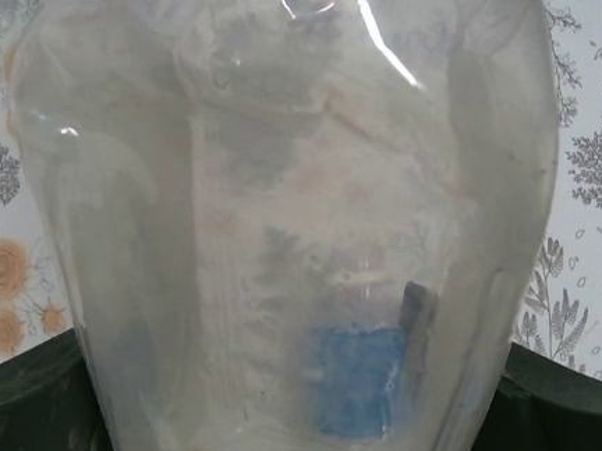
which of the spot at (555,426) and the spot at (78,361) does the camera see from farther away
The spot at (78,361).

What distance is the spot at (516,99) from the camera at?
About 301 mm from the camera.

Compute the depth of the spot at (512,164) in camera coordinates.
299 mm from the camera.

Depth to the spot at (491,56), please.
307 mm or so.

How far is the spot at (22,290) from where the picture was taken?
Somewhere near 359 mm.

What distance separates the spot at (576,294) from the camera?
About 286 mm from the camera.

